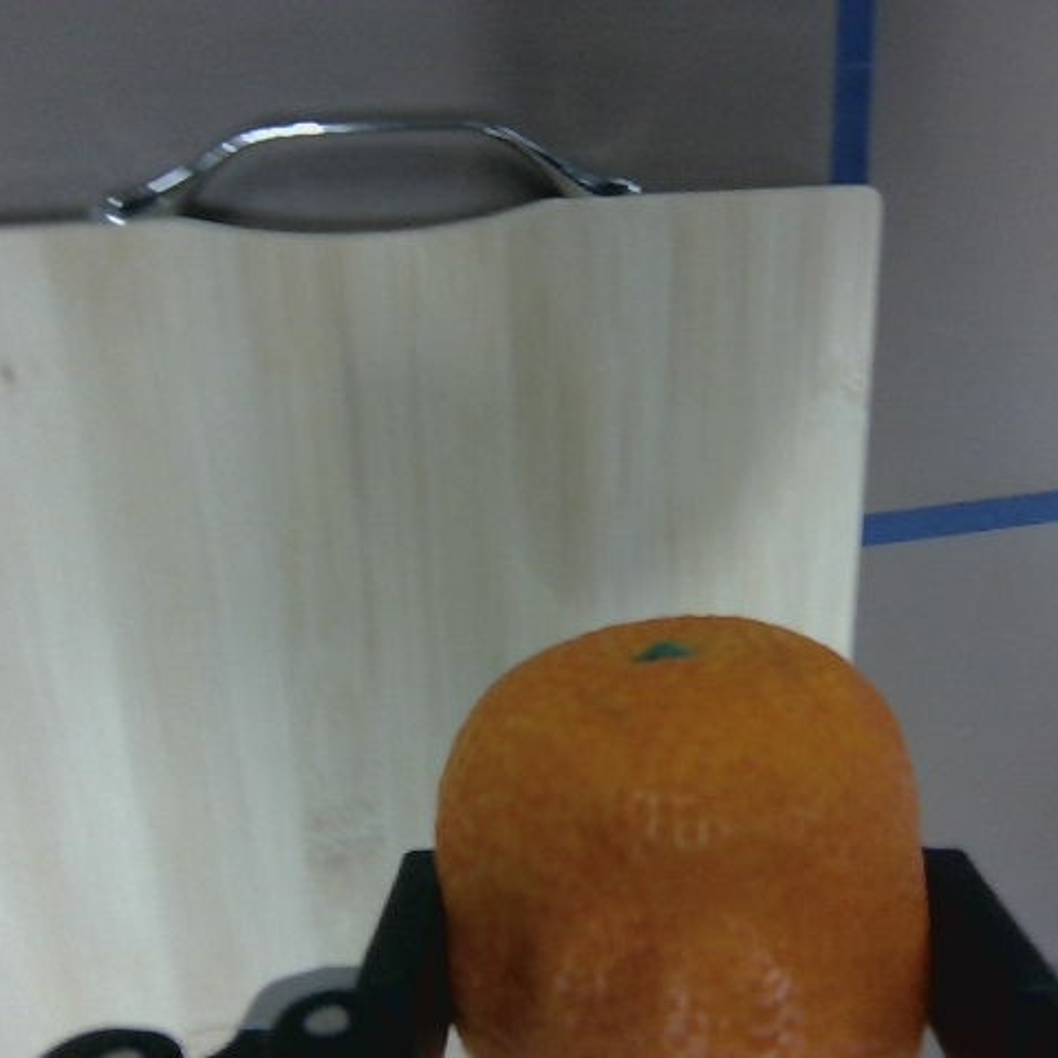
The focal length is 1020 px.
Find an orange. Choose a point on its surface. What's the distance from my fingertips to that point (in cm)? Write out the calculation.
Where the fingertips would meet: at (678, 899), depth: about 16.0 cm
Orange: at (679, 829), depth: about 13.0 cm
Forward = object depth - fingertip depth = 13.0 - 16.0 = -3.0 cm
Right of the fingertips: about -0.2 cm
Down from the fingertips: about -2.0 cm
Distance = sqrt(forward^2 + right^2 + down^2) = sqrt((-3.0)^2 + (-0.2)^2 + (-2.0)^2) = 3.6 cm
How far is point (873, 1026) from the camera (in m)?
0.130
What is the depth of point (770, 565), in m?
0.280
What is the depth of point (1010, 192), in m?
0.273
